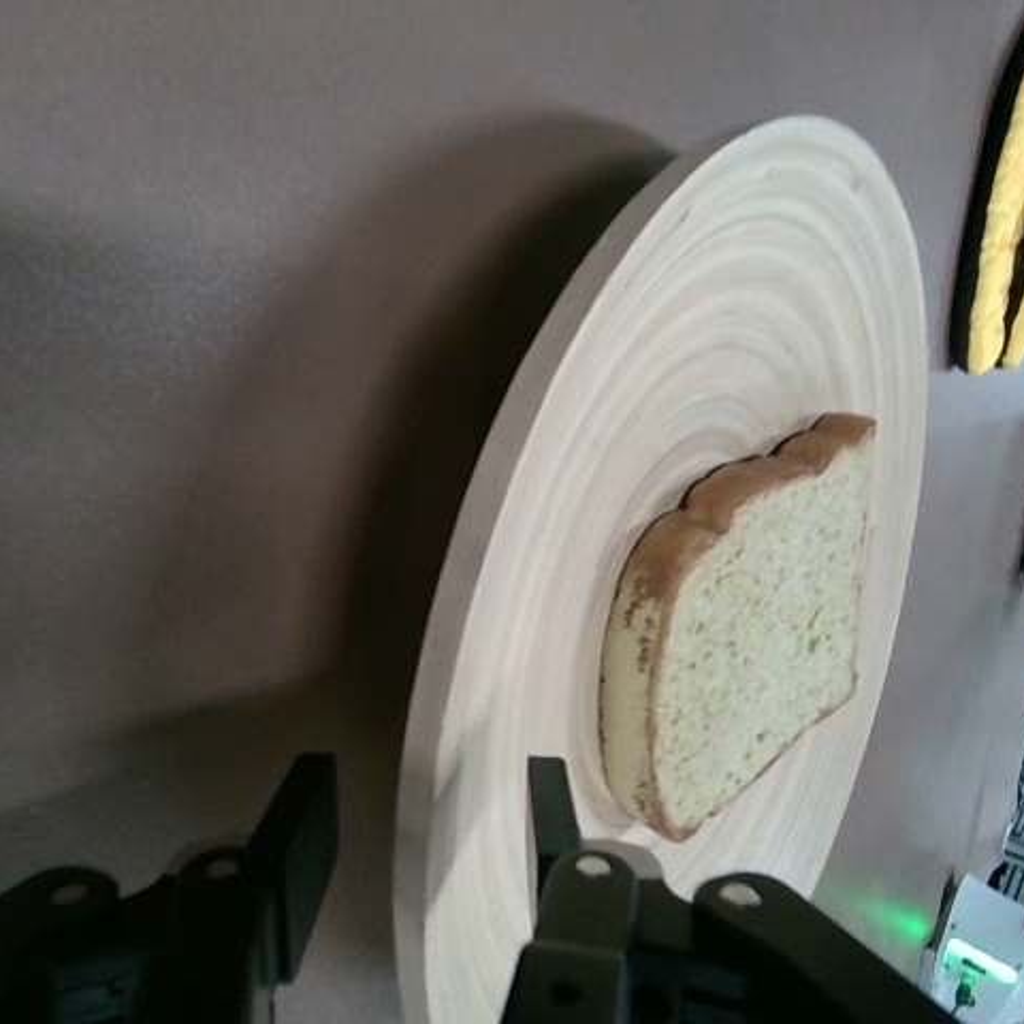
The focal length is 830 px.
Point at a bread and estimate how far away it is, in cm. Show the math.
Location: (752, 619)
Endpoints: (715, 815), (747, 458)
Span in the image = √((747 − 715)² + (815 − 458)²) = 358 px
True span ≈ 11.8 cm
Distance from the camera = focal length × true span ÷ span in the image = 830 × 11.8 ÷ 358 = 27.4 cm
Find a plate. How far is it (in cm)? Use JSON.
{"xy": [730, 365], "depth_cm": 25.1}
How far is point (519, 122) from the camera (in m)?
0.192
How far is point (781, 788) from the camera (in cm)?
32.9
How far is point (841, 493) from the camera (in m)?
0.293
